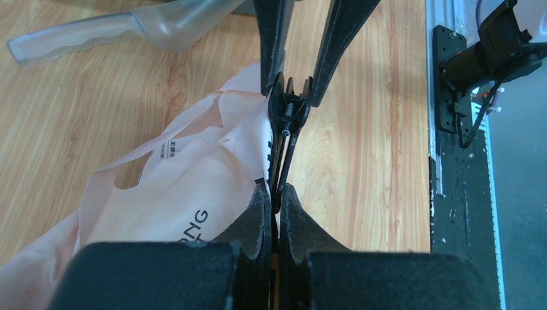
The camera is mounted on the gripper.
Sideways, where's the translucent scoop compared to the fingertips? 10.6 centimetres left
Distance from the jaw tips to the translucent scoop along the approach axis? 20.4 centimetres
